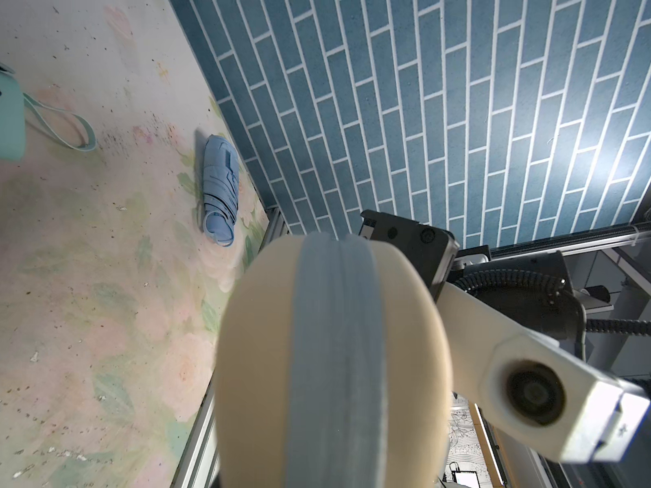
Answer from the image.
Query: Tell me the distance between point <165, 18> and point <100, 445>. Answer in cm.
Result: 53.3cm
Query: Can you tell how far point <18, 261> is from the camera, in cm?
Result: 19.0cm
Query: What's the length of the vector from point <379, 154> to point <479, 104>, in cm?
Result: 20.5cm
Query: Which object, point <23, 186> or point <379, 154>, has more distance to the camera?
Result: point <379, 154>
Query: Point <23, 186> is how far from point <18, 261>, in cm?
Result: 5.6cm
